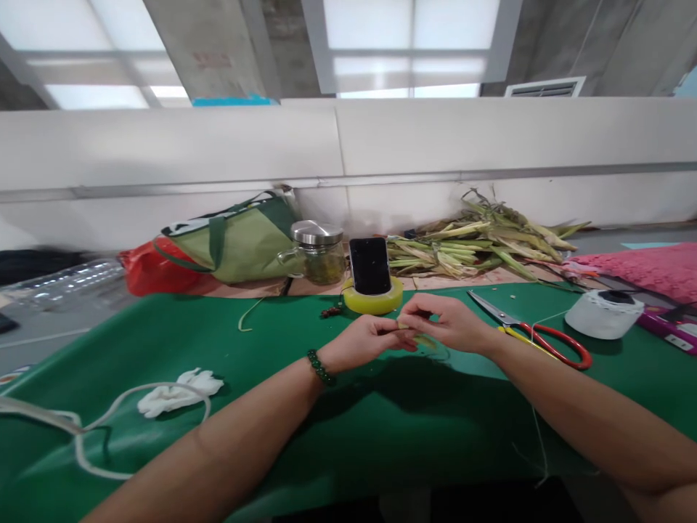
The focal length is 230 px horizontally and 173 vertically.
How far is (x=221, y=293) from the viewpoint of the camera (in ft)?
1.947

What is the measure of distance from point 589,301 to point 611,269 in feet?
0.980

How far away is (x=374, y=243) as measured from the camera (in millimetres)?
444

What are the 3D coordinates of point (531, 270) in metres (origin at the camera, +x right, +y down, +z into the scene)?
(0.481, 0.031, 0.540)

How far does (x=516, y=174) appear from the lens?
624 millimetres

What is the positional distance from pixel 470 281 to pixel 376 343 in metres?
0.365

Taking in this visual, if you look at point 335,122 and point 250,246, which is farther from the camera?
point 335,122

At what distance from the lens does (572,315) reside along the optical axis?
1.116ft

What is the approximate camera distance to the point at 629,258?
0.458 m

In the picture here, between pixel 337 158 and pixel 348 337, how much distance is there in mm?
609

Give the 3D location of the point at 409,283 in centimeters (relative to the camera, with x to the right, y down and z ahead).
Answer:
(14.7, 6.8, 52.1)

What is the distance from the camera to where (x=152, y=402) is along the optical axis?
0.991 feet

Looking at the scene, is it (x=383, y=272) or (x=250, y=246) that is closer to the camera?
(x=383, y=272)

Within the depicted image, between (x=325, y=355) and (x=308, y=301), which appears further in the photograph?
(x=308, y=301)

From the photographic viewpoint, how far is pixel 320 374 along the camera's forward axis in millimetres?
239

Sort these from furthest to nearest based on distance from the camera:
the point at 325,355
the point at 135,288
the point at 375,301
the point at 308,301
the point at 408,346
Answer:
the point at 135,288 > the point at 308,301 > the point at 375,301 > the point at 408,346 > the point at 325,355

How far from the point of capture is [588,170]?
616 millimetres

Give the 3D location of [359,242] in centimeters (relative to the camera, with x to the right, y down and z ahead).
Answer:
(2.3, -5.0, 44.7)

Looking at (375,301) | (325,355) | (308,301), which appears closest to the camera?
(325,355)

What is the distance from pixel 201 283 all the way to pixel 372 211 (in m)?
0.549

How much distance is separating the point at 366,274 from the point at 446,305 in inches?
8.39

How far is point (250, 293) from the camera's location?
570 millimetres

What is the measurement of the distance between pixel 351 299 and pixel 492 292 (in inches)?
12.06
